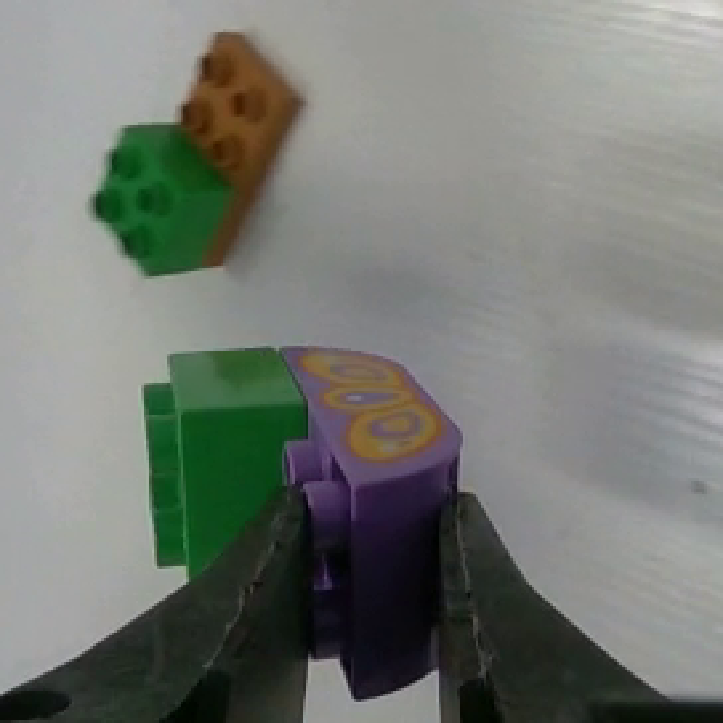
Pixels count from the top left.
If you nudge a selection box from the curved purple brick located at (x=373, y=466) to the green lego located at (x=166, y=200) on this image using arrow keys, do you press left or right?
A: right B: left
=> B: left
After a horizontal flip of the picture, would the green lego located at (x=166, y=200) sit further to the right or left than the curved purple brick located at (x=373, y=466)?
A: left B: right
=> B: right
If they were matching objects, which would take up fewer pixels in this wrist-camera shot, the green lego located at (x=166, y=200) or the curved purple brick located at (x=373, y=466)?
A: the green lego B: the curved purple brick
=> A: the green lego
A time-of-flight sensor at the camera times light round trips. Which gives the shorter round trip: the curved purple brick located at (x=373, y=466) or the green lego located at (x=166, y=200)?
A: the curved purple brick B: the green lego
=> A: the curved purple brick
